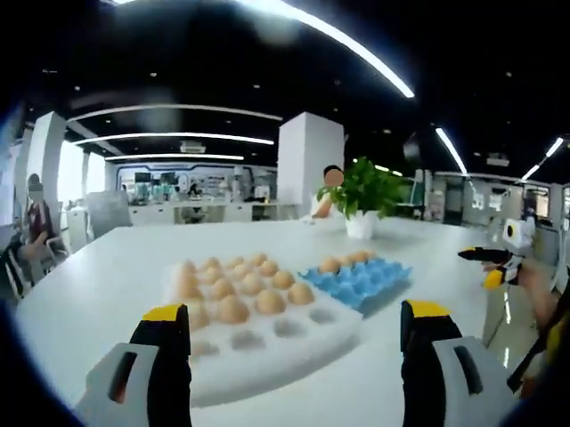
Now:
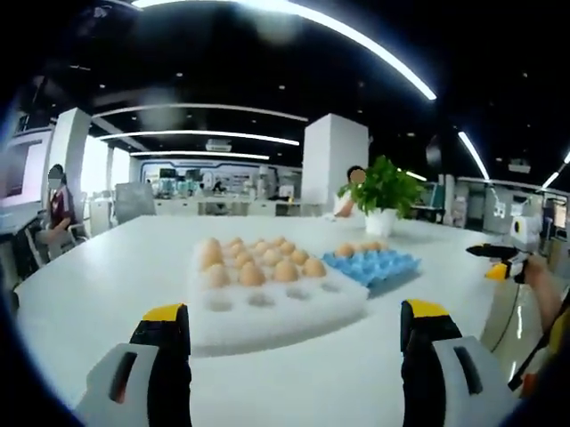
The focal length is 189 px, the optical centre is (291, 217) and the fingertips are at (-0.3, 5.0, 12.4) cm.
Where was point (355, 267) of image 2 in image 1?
[344, 285]
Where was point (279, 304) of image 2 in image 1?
[266, 346]
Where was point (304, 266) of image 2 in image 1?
[289, 290]
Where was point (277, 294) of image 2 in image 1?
[263, 332]
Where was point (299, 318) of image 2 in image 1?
[290, 358]
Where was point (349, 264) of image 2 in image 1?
[337, 282]
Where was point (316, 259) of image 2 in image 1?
[301, 279]
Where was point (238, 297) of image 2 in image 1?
[220, 341]
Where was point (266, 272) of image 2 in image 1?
[248, 303]
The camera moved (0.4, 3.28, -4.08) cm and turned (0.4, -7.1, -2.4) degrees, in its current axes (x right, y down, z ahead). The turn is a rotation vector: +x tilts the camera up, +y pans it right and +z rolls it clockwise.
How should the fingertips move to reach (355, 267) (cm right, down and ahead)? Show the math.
In image 1: (344, 285)
Lens distortion: too large to triangulate
Depth ≈ 32.7 cm
Right of the camera ≈ 12.0 cm
Down from the camera ≈ 9.2 cm
From the fingertips = (right, down, depth) - fingertips = (12.0, 9.2, 32.7) - (-0.3, 5.0, 12.4) = (12.3, 4.2, 20.3) cm
Would the fingertips close on that exact spot? no
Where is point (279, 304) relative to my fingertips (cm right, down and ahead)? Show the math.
In image 1: (266, 346)
Lens distortion: too large to triangulate
Depth ≈ 21.2 cm
Right of the camera ≈ -1.4 cm
Down from the camera ≈ 10.6 cm
From the fingertips = (right, down, depth) - fingertips = (-1.4, 10.6, 21.2) - (-0.3, 5.0, 12.4) = (-1.1, 5.6, 8.8) cm
Would the fingertips close on that exact spot? no
